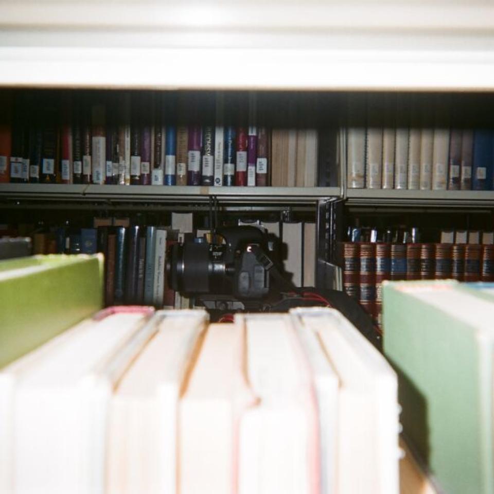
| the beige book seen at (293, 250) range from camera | 162 cm |
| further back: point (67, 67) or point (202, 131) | Point (202, 131) |
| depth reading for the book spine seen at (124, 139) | 148 cm |
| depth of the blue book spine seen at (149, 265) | 157 cm |
